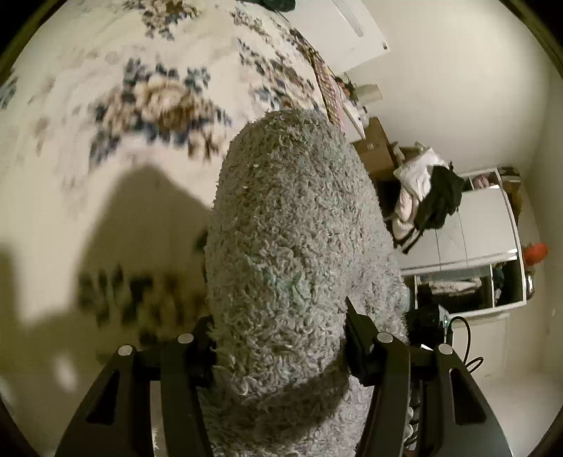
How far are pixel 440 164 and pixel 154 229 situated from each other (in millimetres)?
1931

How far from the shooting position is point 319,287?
0.252ft

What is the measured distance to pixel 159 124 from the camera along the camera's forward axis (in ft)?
0.71

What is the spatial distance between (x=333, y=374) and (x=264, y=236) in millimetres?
61

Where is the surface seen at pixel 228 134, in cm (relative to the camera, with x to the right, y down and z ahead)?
(-9.0, -16.7, 31.1)

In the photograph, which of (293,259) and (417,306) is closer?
(293,259)

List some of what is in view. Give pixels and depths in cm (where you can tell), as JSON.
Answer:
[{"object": "cardboard box", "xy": [376, 148], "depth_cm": 150.2}, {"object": "white wardrobe", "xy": [472, 229]}, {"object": "floral blanket", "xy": [116, 148], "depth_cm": 17.2}]

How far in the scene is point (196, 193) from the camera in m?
0.26

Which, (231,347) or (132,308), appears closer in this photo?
(231,347)

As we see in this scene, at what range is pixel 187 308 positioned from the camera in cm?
22.2

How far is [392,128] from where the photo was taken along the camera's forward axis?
1.67m

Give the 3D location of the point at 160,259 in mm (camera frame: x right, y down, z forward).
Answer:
(-135, 23, 209)

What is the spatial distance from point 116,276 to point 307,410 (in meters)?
0.20

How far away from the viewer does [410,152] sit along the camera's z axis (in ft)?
5.22

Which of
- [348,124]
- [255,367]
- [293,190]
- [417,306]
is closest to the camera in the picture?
[255,367]

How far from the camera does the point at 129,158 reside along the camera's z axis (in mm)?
185

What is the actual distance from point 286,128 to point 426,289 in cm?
263.5

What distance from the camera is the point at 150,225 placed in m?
0.20
